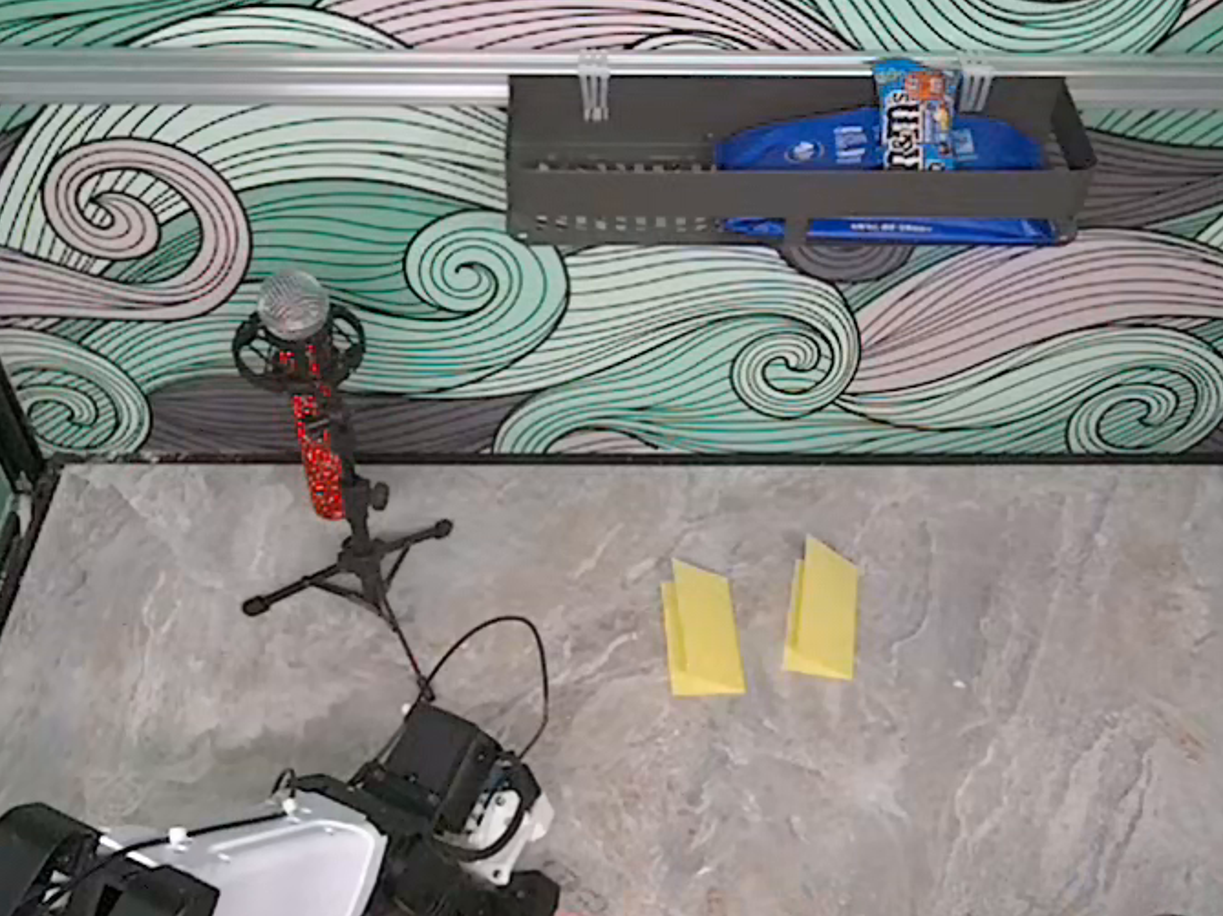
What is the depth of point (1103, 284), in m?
1.128
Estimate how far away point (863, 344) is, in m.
1.191
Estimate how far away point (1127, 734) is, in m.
1.047
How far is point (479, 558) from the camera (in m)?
1.173
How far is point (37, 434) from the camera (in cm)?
125.2
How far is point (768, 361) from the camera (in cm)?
120.9
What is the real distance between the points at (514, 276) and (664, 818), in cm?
47.6
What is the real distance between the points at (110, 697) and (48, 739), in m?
0.056
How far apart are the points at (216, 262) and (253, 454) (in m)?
0.211
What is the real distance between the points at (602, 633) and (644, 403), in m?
0.240
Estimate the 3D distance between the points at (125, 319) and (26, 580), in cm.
24.3
